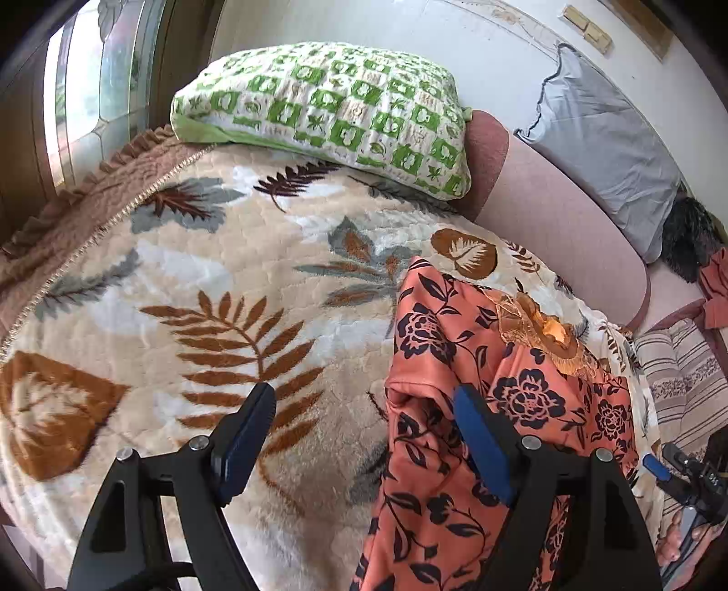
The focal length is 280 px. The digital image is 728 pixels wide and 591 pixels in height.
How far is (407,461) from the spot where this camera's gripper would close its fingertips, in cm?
8.8

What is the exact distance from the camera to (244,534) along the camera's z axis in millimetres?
103

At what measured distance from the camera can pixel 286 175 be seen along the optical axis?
36.2 cm

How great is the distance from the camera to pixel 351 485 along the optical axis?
0.163 metres

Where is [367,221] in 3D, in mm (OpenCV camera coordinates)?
(6, -118, 348)

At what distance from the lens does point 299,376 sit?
0.199 metres

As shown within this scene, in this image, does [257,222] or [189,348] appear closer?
[189,348]

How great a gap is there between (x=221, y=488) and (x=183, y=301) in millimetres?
190

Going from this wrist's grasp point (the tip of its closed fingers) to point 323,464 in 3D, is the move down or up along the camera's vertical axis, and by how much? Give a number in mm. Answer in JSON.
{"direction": "down", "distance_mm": 63}

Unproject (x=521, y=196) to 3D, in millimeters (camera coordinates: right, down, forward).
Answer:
(337, -247, 486)

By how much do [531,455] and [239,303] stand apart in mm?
224

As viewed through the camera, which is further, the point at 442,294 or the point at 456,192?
the point at 456,192

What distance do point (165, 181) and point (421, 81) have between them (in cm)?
42.5

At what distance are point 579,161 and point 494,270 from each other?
468 millimetres

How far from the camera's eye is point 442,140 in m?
0.353

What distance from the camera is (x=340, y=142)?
0.345m

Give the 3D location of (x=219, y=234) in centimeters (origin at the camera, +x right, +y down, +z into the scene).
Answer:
(-15.0, -8.1, 25.6)

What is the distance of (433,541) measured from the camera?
0.145 meters

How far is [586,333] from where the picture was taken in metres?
0.442

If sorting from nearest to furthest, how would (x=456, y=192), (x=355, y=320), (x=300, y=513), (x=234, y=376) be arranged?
(x=300, y=513), (x=234, y=376), (x=355, y=320), (x=456, y=192)

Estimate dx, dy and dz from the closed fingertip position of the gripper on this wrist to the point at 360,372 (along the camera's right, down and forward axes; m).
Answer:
(-0.002, 0.014, 0.095)

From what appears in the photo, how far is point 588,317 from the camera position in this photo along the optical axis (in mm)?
495

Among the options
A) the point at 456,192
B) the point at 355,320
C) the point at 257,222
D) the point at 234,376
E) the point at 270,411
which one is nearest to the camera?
the point at 270,411

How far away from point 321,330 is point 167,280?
5.85 inches

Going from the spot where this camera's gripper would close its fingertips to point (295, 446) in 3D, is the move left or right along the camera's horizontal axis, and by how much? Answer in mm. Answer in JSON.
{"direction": "left", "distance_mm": 42}

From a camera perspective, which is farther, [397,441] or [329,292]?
[329,292]

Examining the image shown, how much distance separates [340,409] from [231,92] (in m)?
0.423
